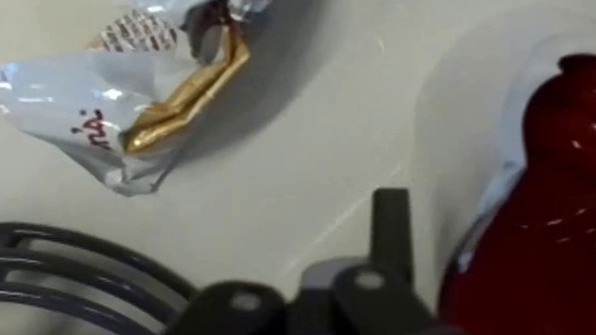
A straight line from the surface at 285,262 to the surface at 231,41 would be 4 inches long.
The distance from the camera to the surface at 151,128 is 8 inches.
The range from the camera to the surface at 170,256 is 11 inches.
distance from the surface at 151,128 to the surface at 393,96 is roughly 3 inches
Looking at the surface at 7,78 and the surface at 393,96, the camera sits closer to the surface at 7,78.
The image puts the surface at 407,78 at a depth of 10 inches.
